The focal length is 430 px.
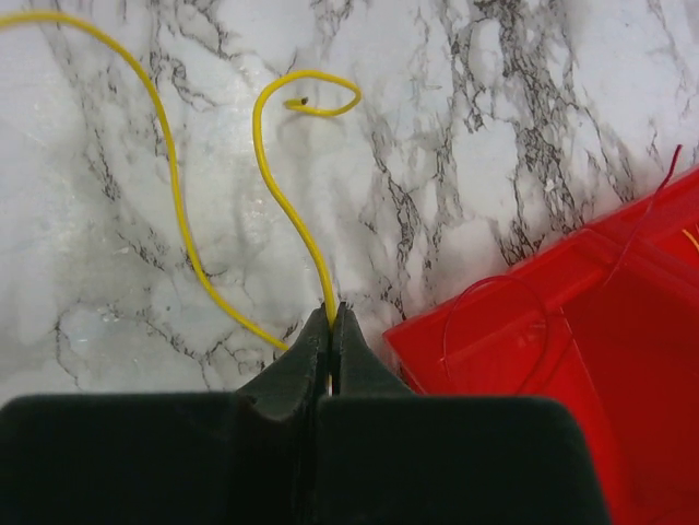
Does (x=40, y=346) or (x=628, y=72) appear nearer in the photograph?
(x=40, y=346)

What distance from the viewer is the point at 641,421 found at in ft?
0.724

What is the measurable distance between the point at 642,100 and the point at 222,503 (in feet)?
1.084

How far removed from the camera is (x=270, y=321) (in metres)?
0.198

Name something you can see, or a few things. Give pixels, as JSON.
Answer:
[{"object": "yellow cable", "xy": [263, 163]}]

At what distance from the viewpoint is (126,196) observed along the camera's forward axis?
0.184 m

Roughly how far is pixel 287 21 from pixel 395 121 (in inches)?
2.83

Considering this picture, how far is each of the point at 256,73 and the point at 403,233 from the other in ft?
0.344

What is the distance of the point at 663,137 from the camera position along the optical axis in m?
0.274

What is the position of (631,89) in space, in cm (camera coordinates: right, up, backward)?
(17.7, 11.1, -26.8)

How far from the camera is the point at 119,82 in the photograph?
0.186 metres

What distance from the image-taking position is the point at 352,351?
4.10 inches

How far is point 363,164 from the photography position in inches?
8.47

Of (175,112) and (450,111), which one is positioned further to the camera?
(450,111)

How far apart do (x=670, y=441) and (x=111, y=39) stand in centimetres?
32.3

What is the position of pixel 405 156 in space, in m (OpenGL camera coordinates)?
(0.028, 0.056, -0.222)

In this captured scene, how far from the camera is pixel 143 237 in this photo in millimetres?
185

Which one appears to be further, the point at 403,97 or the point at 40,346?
the point at 403,97
